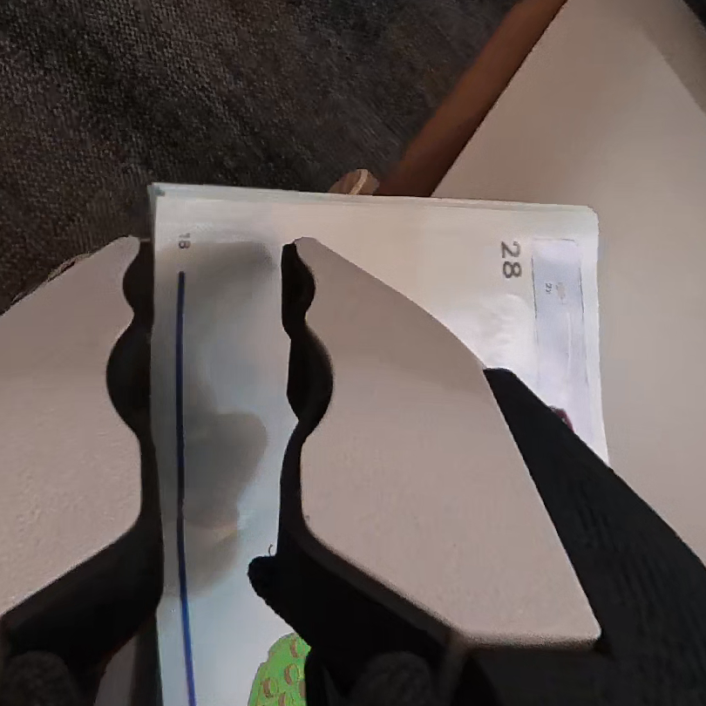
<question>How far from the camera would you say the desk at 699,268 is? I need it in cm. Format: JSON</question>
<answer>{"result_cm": 23.0}</answer>
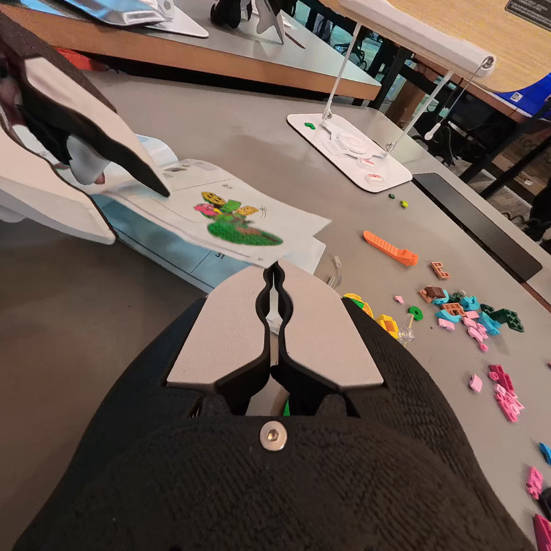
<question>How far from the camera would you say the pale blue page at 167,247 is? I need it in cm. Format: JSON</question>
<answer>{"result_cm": 20.4}</answer>
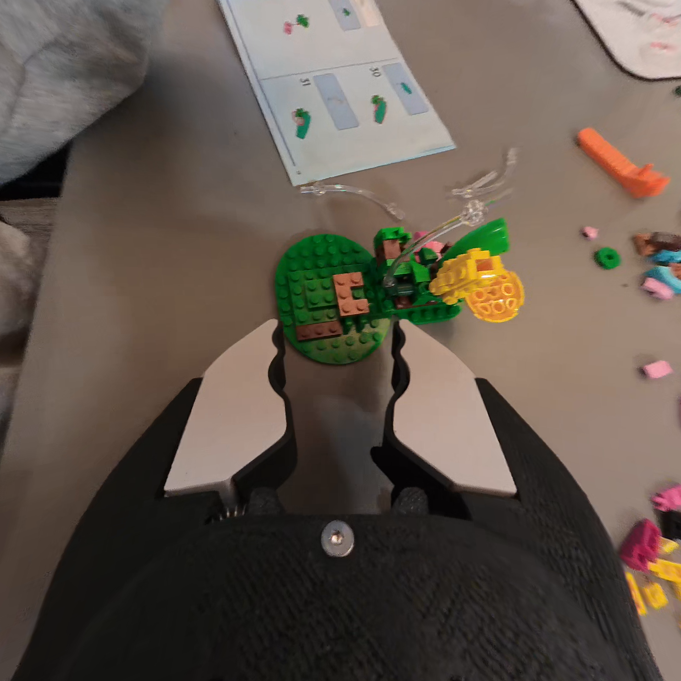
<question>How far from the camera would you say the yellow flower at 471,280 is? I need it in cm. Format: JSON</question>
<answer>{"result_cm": 11.9}</answer>
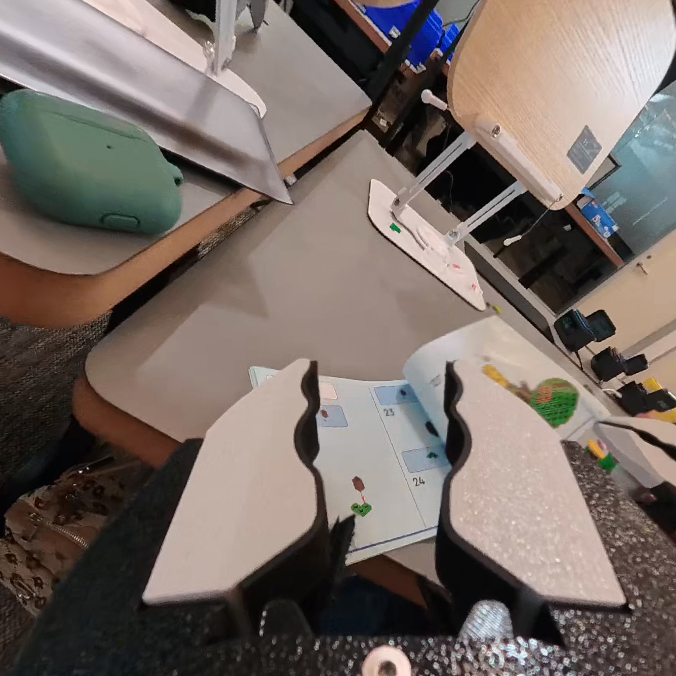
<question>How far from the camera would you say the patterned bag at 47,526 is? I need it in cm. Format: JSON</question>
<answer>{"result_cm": 45.2}</answer>
